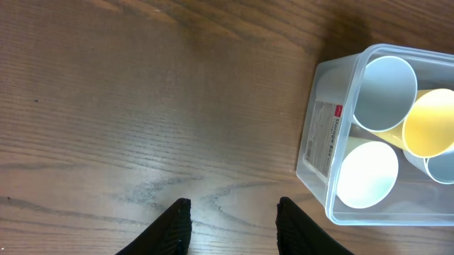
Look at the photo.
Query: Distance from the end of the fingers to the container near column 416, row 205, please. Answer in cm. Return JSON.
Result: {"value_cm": 44.8}
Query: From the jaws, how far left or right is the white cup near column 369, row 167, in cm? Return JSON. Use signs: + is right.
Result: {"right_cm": 15.1}
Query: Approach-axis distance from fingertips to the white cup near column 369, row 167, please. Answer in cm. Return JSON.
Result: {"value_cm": 13.1}
